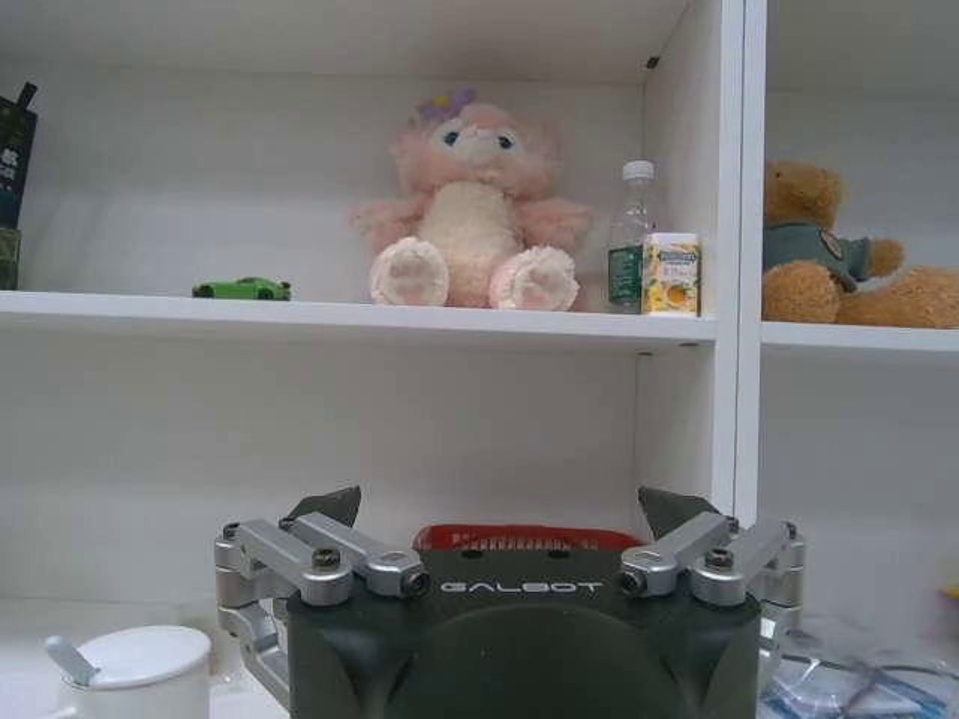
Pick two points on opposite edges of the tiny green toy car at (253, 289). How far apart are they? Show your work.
Physical span ≈ 8.3 cm
Opposite edges: (192, 289), (291, 289)
Apparent span = 291 − 192 = 99 px
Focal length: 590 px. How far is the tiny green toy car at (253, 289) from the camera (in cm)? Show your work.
Distance from the camera = focal length × physical span / apparent span = 590 × 8.3 / 99 = 49.5 cm
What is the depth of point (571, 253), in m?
0.620
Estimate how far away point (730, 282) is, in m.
0.487
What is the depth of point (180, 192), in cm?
72.8
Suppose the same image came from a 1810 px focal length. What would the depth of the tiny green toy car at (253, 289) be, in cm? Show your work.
Distance from the camera = focal length × physical span / apparent span = 1810 × 8.3 / 99 = 151.7 cm
